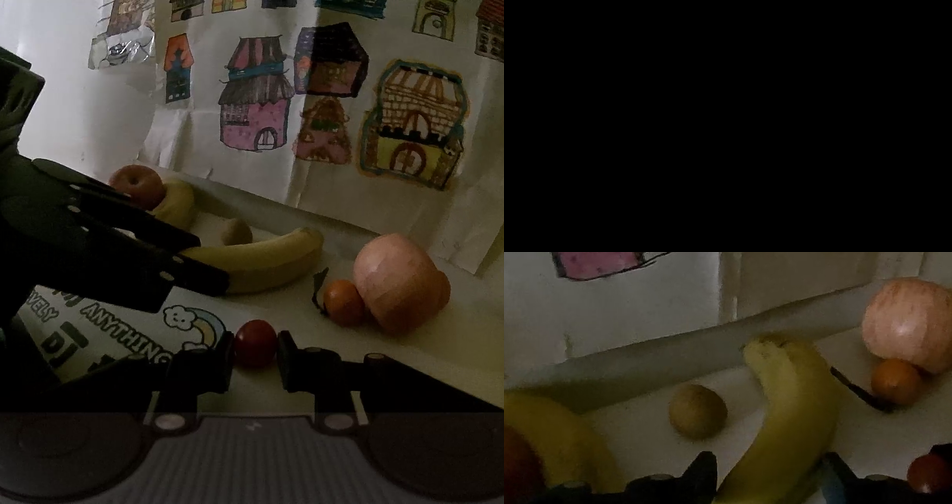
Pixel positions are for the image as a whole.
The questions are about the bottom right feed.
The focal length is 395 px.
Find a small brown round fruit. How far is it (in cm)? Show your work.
Position in the image: (698, 412)
Endpoints: (668, 412), (728, 412)
Size in the image = 728 - 668 = 60 px
Real size ~ 3.0 cm
Distance = focal length * real size / size in the image = 395 * 3.0 / 60 = 19.8 cm
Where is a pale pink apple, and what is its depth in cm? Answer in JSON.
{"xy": [915, 325], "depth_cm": 21.1}
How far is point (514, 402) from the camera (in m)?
0.169
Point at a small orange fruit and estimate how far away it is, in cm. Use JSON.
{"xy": [896, 381], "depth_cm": 21.2}
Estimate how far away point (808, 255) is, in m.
0.237
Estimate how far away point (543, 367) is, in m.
0.177
